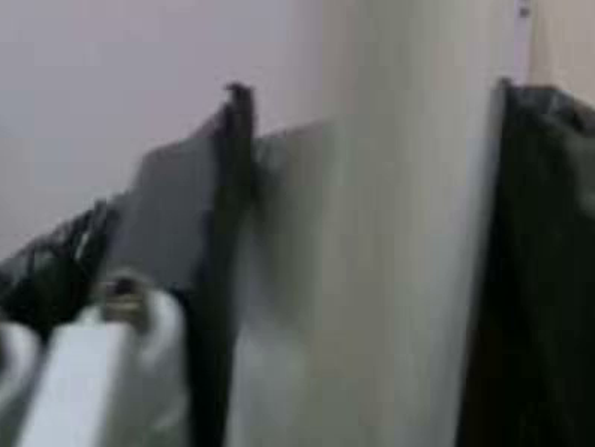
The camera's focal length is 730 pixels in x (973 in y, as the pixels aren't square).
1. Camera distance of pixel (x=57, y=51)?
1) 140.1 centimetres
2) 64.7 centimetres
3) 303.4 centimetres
2
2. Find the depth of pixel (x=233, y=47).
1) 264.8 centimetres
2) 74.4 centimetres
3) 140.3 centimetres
2
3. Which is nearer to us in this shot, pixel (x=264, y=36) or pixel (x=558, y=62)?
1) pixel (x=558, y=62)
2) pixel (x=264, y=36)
2
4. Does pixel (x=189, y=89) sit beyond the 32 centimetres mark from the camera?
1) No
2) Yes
2
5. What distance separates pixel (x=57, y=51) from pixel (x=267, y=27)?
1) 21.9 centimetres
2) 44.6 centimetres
1
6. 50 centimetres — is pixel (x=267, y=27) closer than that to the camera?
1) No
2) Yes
1
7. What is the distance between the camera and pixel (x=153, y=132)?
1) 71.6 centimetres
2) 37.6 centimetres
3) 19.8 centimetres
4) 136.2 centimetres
1
